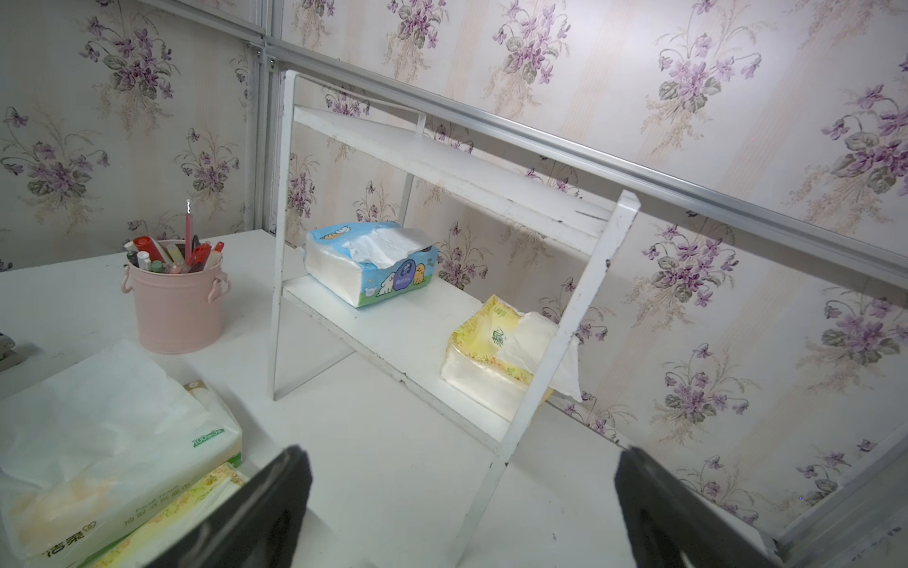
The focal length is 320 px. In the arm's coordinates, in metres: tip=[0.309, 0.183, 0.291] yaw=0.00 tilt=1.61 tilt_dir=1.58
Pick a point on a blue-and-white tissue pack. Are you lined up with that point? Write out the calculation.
Blue-and-white tissue pack: at (373, 266)
Spot straight below the gripper: below the picture
Offset right in the picture ≈ -0.078 m
Offset up in the picture ≈ 0.253 m
Picture right, in the arm's axes = (cos(yaw), sin(yaw)) = (cos(0.00), sin(0.00)) = (1.000, 0.000)
Picture up, in the arm's axes = (-sin(yaw), cos(yaw)) = (0.000, 1.000)
Move = offset right × picture right + offset up × picture up = -0.078 × (1.000, 0.000) + 0.253 × (0.000, 1.000) = (-0.078, 0.253) m
New position = tip + move = (0.309, 0.183) + (-0.078, 0.253) = (0.231, 0.436) m
Length of the move = √((-0.078)² + 0.253²) = 0.265 m
Lined up (within 0.02 m)? 0.265 ≥ 0.02, so no
